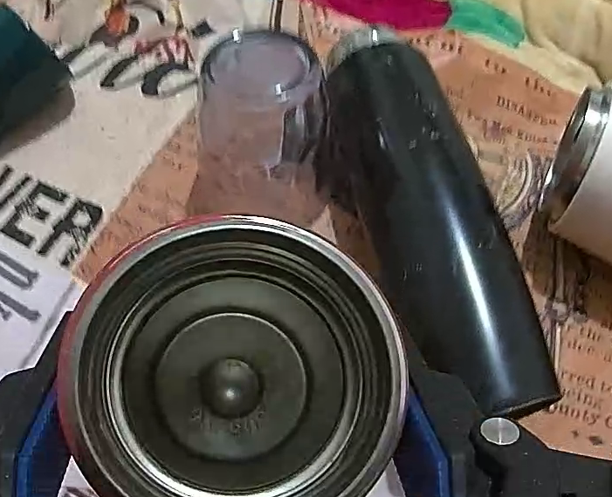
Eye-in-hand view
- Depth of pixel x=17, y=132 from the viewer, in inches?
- 12.4 inches
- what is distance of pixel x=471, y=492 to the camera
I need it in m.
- 0.075 metres
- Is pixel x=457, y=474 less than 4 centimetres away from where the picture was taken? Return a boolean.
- false
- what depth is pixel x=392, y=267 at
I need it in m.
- 0.221 metres
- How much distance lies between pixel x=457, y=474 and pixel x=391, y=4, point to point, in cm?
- 54.1 centimetres
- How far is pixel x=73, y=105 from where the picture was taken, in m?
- 0.328 metres
